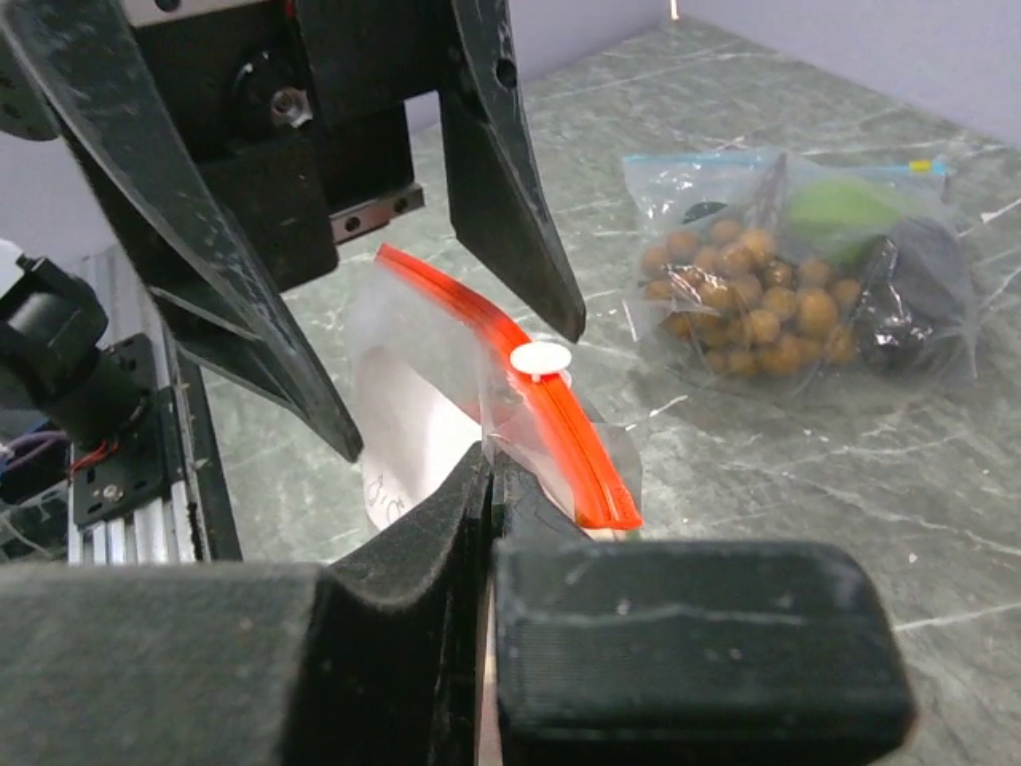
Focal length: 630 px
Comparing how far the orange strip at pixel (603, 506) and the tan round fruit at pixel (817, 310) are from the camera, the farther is the tan round fruit.
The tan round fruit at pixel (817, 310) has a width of 2.4 centimetres.
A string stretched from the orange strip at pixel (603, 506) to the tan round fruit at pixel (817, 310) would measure 31.8 centimetres.
